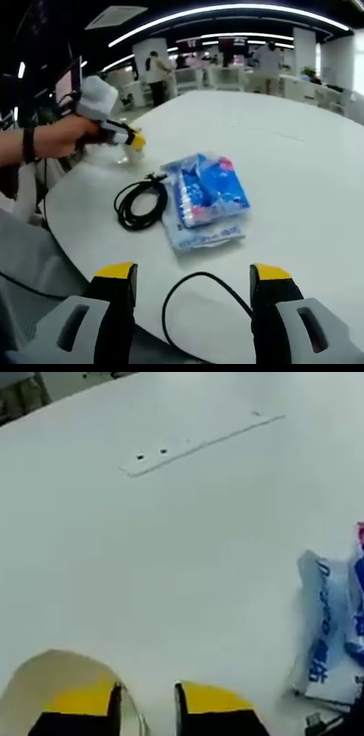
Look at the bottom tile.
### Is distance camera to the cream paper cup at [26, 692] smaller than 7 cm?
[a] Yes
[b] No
b

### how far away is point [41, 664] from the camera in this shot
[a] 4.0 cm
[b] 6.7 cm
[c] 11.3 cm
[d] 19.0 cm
c

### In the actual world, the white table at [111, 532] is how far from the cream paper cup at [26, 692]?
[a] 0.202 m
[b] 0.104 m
a

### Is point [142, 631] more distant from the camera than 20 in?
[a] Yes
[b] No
b

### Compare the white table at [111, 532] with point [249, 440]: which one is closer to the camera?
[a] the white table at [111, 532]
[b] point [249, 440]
a

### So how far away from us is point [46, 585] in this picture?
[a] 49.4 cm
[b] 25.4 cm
b

